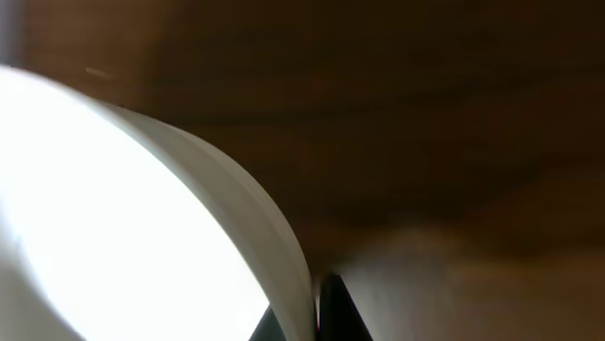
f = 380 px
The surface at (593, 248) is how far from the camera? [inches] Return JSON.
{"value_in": 4.0}

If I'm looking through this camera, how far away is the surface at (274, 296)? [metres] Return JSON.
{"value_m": 0.083}

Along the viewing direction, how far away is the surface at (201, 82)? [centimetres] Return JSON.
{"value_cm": 12.8}

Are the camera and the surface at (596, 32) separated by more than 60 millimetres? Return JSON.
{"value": true}

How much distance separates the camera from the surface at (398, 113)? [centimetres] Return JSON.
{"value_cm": 11.1}

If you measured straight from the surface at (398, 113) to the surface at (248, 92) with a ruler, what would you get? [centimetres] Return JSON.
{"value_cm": 4.8}

